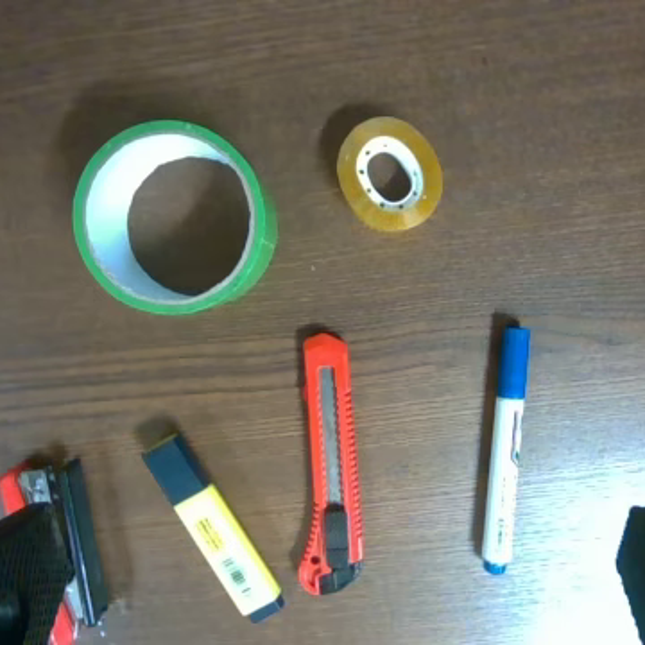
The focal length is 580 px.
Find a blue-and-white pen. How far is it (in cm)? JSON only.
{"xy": [516, 337], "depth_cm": 31.2}
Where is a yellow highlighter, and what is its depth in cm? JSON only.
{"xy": [214, 527], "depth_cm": 31.8}
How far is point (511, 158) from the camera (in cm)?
31.5
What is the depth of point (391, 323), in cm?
32.4
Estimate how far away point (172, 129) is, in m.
0.266
